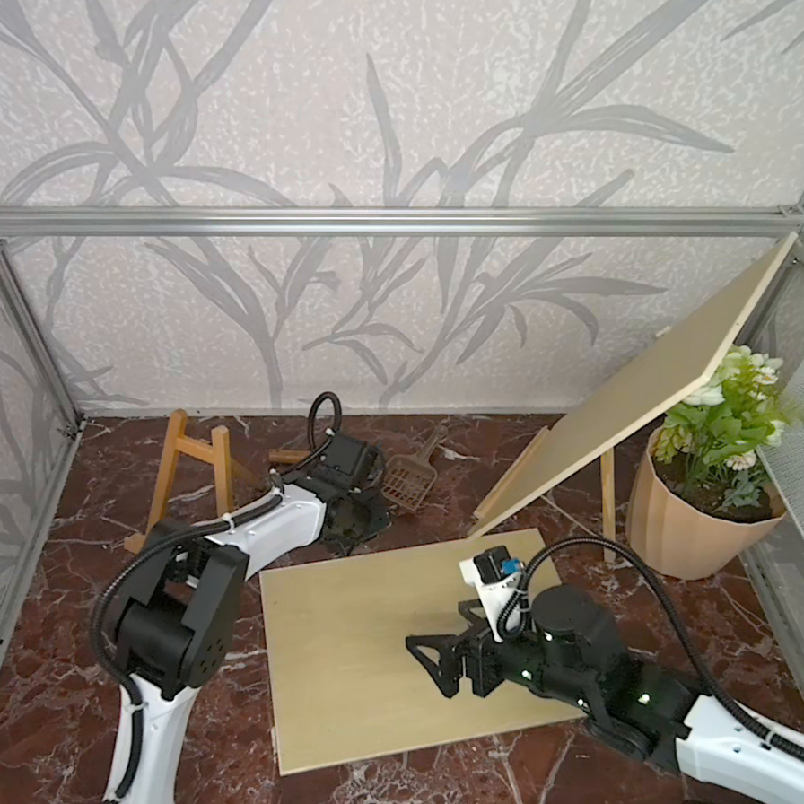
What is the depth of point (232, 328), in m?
1.13
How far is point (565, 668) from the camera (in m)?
0.61
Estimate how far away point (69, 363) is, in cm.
117.4
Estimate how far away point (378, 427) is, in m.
1.22
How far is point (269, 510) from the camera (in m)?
0.67
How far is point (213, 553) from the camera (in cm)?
59.2
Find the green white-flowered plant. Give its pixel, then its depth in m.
(724, 432), 0.840 m
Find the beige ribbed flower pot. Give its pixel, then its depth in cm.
(667, 535), 93.2 cm
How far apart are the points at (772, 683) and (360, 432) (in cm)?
73.6
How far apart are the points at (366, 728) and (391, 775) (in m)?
0.06
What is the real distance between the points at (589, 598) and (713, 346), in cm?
25.6
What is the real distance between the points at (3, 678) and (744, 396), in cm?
104.6
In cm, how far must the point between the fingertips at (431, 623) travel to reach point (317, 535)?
17.0
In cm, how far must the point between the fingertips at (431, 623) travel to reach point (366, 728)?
19.3
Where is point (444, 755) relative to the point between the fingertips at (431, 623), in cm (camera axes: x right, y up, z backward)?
2.5, -18.7, -7.4
